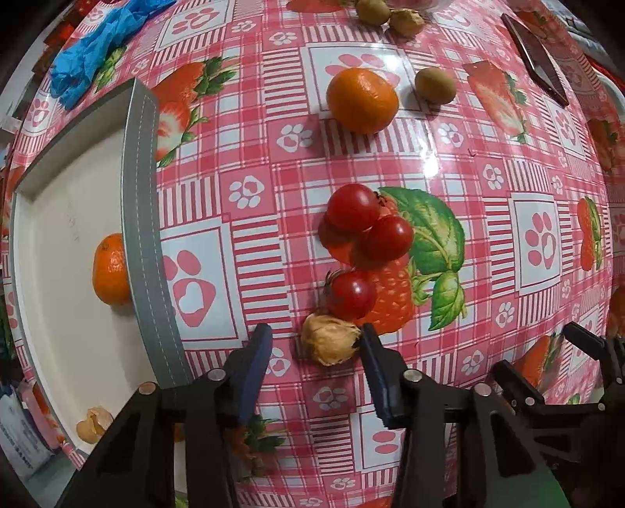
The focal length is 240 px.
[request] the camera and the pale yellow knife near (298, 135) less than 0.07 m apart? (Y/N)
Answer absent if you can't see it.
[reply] absent
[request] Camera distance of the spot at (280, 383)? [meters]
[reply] 0.127 m
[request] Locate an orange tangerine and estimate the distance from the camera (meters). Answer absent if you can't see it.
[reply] (362, 99), 0.089 m
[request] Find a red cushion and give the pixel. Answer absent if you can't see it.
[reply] absent
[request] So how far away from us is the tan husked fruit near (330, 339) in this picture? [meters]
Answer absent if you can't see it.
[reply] 0.109 m
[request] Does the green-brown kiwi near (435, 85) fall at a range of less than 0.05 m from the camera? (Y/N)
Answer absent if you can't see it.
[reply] N
